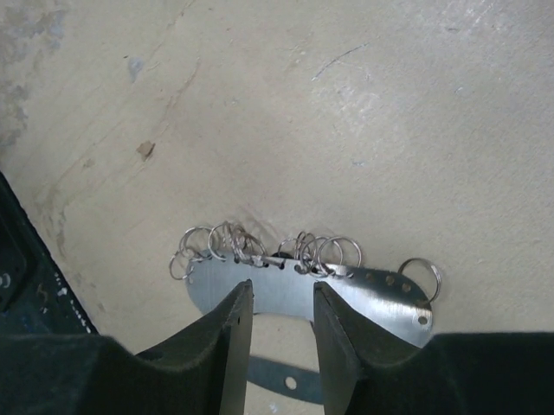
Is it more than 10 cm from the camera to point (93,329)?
yes
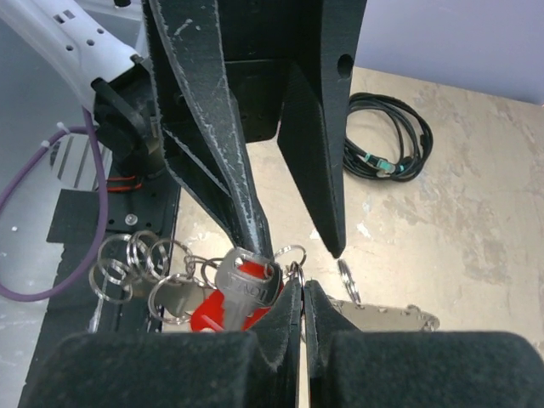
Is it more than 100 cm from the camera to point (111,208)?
no
